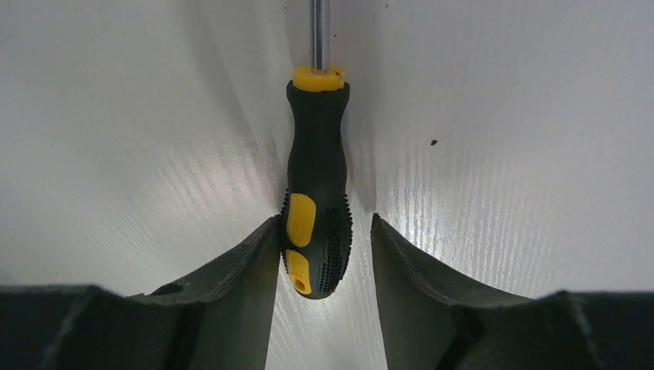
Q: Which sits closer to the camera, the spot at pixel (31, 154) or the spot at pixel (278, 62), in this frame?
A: Closer: the spot at pixel (278, 62)
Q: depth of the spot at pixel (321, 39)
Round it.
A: 0.11 m.
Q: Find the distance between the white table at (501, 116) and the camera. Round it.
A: It's about 0.12 m away.
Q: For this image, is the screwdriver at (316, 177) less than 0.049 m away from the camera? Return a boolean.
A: False
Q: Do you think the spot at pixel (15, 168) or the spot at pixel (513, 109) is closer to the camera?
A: That's the spot at pixel (513, 109).
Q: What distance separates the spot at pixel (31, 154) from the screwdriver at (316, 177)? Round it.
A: I'd say 0.12 m.
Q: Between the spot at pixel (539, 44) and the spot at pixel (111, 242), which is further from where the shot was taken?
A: Probably the spot at pixel (111, 242).
